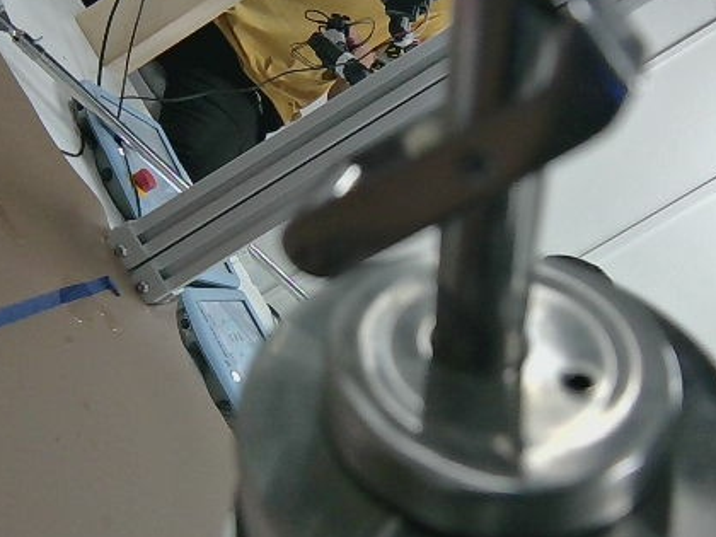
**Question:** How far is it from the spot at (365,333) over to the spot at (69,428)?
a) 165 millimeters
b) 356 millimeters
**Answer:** b) 356 millimeters

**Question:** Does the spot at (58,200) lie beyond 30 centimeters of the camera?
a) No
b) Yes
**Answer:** b) Yes

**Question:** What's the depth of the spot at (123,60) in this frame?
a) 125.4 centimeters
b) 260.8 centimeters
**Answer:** a) 125.4 centimeters

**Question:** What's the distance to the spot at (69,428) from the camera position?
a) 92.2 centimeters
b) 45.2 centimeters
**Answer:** b) 45.2 centimeters

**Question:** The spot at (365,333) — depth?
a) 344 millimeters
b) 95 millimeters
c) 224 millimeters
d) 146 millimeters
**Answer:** d) 146 millimeters

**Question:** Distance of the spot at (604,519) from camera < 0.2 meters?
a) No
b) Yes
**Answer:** b) Yes

